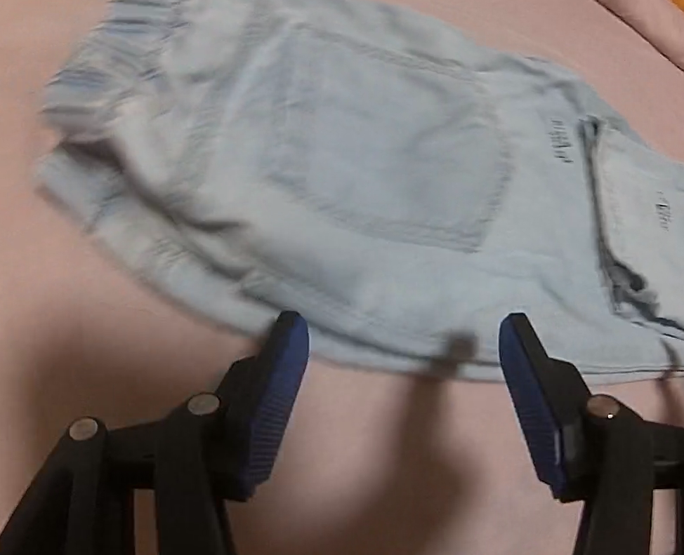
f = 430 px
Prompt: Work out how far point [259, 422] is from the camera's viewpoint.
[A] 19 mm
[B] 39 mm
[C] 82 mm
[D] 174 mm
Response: C

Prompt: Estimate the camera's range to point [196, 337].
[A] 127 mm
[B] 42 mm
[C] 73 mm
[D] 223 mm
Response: A

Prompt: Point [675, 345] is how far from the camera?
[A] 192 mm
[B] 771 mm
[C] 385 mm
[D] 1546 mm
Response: A

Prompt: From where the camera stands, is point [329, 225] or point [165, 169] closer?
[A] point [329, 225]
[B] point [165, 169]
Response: B

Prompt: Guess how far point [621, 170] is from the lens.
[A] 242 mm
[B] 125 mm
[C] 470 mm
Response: A

